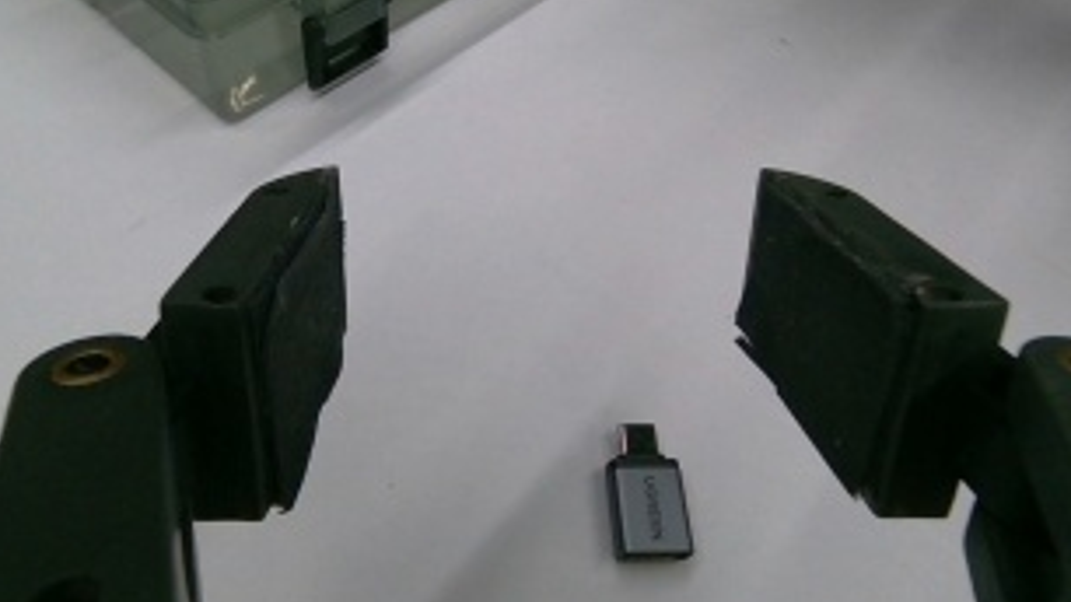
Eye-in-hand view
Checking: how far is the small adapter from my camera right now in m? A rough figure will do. 0.15
